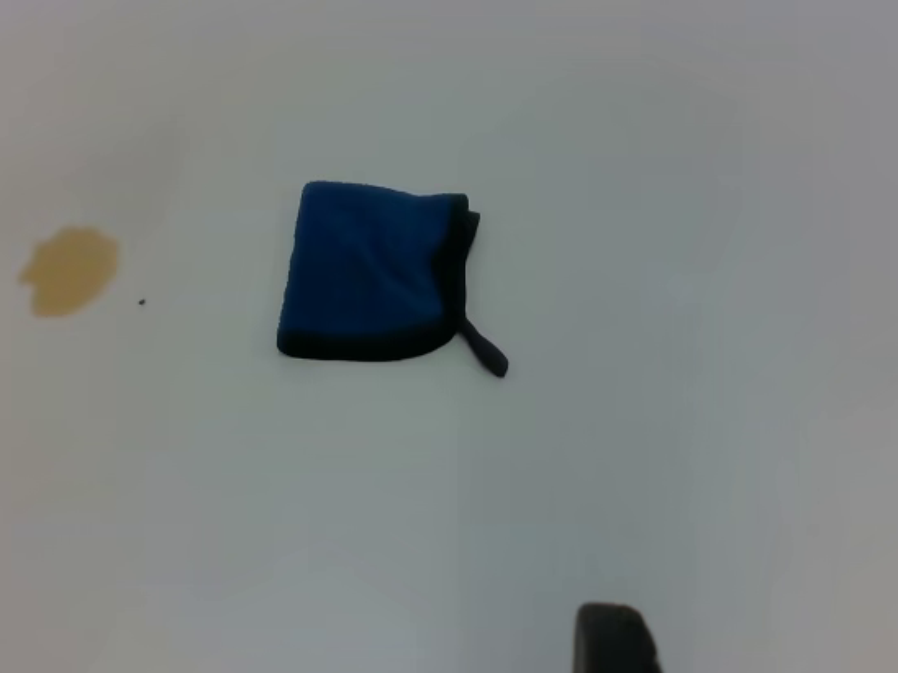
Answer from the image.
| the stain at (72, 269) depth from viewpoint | 60 cm |
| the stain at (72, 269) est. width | 6 cm |
